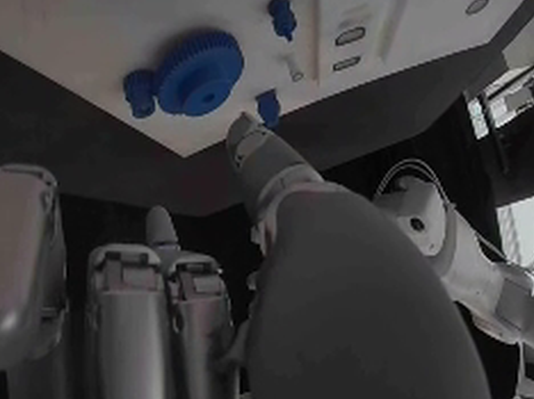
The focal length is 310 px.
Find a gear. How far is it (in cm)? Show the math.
Location: (199, 69)
Edge pixels: (164, 109), (233, 40)
Span in the image = √((233 − 164)² + (109 − 40)²) = 98 px
True span ≈ 6.0 cm
Distance = focal length × true span / span in the image = 310 × 6.0 / 98 = 19.0 cm
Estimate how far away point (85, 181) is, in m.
0.33
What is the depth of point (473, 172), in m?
1.28
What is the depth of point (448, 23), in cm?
21.0
